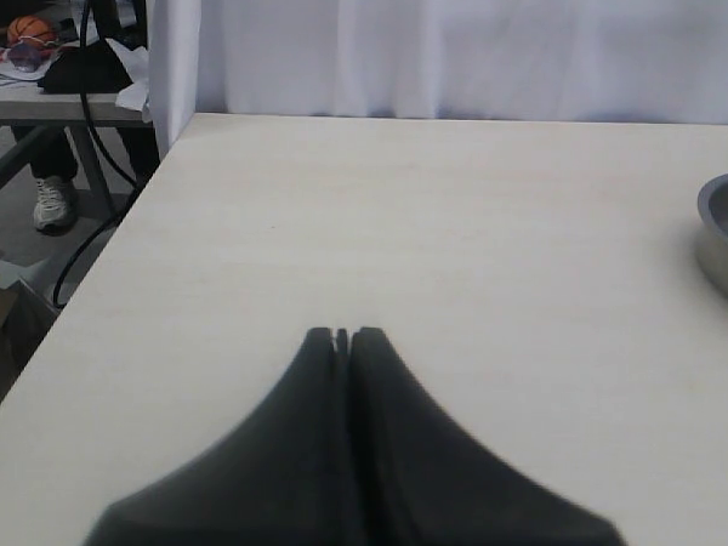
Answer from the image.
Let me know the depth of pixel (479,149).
It's about 61.2 cm away.
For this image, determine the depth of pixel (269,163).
I'd say 59.2 cm.
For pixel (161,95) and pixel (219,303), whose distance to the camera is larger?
Pixel (161,95) is farther.
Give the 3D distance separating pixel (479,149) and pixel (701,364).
That's roughly 31.6 cm.
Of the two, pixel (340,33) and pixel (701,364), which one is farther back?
Pixel (340,33) is the farther one.
